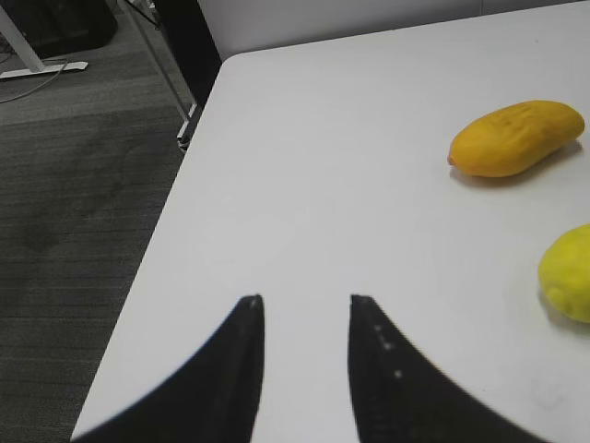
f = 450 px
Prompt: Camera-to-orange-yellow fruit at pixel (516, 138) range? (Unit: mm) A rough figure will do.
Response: 364

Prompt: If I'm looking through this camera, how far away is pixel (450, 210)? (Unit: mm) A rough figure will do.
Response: 388

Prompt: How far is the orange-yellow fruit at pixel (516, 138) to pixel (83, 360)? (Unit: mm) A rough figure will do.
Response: 1231

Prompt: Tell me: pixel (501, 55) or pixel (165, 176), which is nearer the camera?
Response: pixel (501, 55)

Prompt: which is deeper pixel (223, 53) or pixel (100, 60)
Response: pixel (100, 60)

